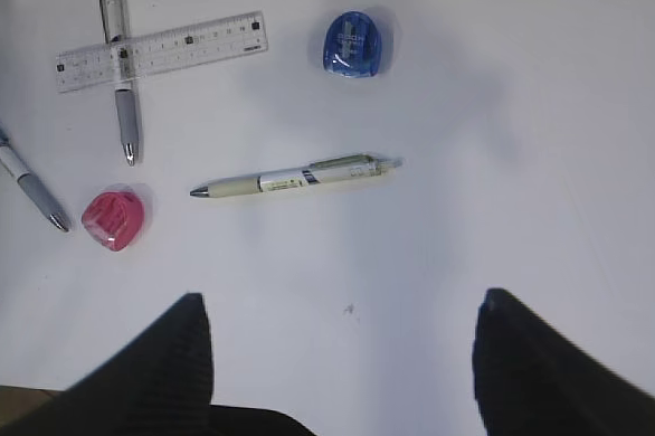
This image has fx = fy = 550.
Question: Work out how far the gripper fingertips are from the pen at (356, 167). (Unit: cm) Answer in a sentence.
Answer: That's about 24.5 cm.

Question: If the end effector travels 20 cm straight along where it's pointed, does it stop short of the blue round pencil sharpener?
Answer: yes

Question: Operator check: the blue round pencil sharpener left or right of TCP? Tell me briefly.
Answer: Right for the blue round pencil sharpener.

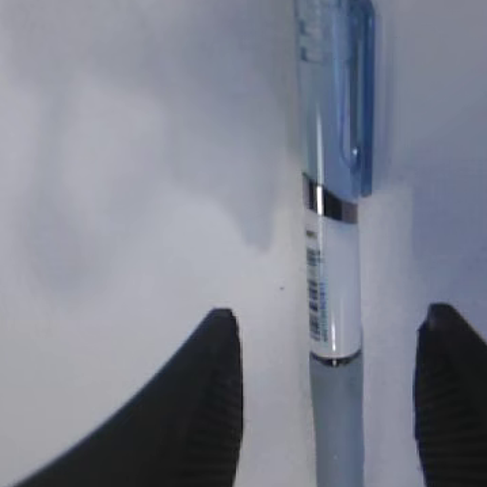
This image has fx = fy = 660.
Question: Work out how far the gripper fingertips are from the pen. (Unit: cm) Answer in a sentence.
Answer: That's about 5.9 cm.

